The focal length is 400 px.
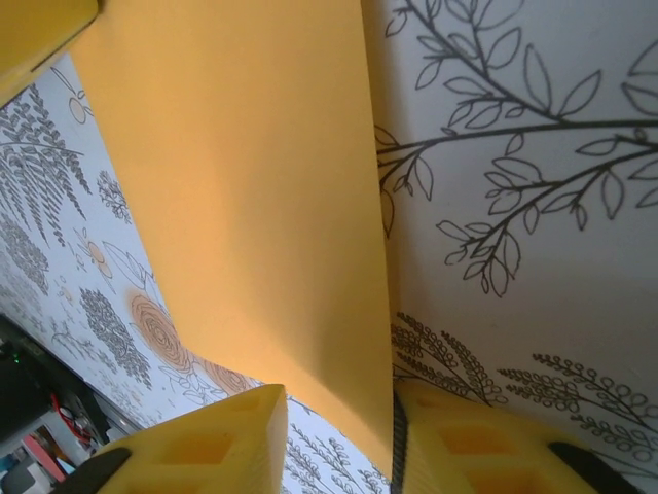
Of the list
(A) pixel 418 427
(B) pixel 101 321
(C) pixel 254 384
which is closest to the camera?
(A) pixel 418 427

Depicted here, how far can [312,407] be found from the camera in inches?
4.54

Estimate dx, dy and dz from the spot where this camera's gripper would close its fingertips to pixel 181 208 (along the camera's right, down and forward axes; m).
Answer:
(-0.042, -0.046, 0.016)

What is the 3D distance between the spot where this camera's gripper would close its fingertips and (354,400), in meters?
0.005

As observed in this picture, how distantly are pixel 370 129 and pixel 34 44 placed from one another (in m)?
0.068

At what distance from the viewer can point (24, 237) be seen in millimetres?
224

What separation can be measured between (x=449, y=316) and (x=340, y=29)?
52 mm

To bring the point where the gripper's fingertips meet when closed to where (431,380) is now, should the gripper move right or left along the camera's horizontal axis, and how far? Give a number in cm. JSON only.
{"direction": "right", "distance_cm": 2.0}

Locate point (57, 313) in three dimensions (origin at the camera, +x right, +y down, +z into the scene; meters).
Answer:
(-0.182, 0.044, 0.262)

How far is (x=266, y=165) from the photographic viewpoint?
0.082 metres

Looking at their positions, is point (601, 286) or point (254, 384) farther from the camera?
point (254, 384)

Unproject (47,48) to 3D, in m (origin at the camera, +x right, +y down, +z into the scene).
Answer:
(-0.058, -0.040, 0.081)

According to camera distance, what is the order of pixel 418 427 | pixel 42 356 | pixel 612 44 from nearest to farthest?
pixel 612 44 < pixel 418 427 < pixel 42 356

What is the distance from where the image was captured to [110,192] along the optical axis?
0.134 m

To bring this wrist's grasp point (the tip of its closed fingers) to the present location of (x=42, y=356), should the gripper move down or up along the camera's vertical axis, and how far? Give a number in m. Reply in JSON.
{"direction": "down", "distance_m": 0.062}

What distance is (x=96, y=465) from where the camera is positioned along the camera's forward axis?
59 mm

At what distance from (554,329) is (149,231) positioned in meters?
0.115

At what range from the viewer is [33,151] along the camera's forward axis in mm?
159

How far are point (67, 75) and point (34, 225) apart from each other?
0.400 ft

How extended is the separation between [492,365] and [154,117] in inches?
3.68

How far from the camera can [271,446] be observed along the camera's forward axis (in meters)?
0.072

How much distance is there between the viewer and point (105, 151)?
12.3 centimetres

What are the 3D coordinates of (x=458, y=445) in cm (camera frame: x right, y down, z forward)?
(2.2, 3.5, 7.1)

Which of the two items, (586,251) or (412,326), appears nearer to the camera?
(586,251)

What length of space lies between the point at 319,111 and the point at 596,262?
4.8 centimetres

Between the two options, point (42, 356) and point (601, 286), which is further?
point (42, 356)

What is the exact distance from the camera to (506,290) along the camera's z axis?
6.5 centimetres
